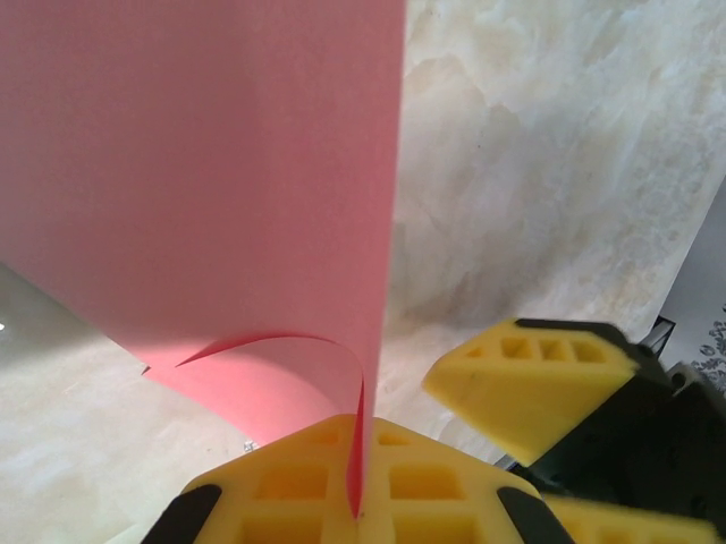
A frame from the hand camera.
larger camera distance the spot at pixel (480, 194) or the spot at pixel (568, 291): The spot at pixel (568, 291)
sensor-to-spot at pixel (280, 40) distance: 8.6 cm
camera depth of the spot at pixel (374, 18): 10.2 cm
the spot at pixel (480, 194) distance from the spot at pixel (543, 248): 7.5 cm
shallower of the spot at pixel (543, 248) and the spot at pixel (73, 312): The spot at pixel (73, 312)
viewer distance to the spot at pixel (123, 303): 8.9 cm
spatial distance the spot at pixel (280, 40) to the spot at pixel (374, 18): 2.9 cm
